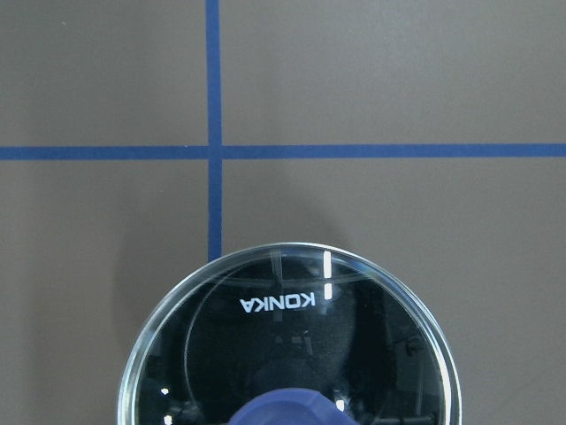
Estimate the true distance between point 56,123 and point 534,172. Answer in cm. Number only. Answer: 35.6
Estimate the true distance between point 240,166 and point 523,239. Answer in cm. Number only. Answer: 21.7
Estimate the true distance between point 158,201 and point 53,18. Answer in cm. Number only. Answer: 15.7
Find out if point 523,239 is farther than 17cm from the camera
Yes or no? Answer: Yes
what is distance of point 240,166 to the camera
Answer in cm. Number only. Answer: 30.2
distance from camera to point 534,172 in cm? Number only. Answer: 30.6
